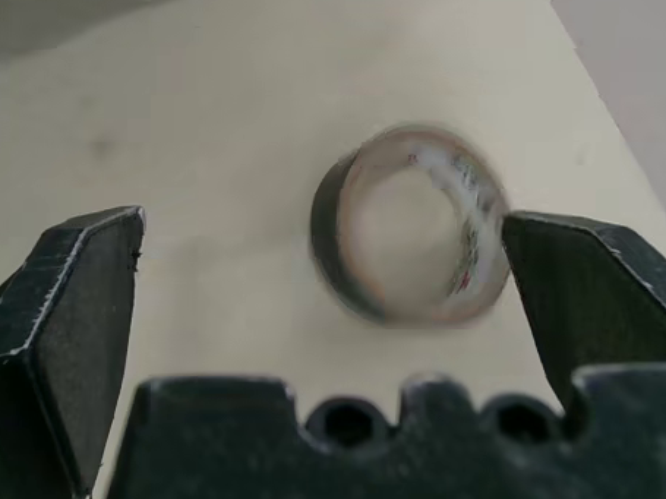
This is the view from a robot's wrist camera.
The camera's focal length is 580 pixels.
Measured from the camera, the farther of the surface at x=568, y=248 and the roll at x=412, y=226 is the roll at x=412, y=226.
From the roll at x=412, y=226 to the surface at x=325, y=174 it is 0.026 m.
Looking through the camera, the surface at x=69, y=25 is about 0.130 m away.
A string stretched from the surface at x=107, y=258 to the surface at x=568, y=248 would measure 0.066 m.
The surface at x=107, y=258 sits 0.081 m from the camera.
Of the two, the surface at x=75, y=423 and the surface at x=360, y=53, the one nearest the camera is the surface at x=75, y=423.
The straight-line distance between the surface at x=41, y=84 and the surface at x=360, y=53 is 0.086 m.
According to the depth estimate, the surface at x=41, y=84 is 0.126 m from the camera.
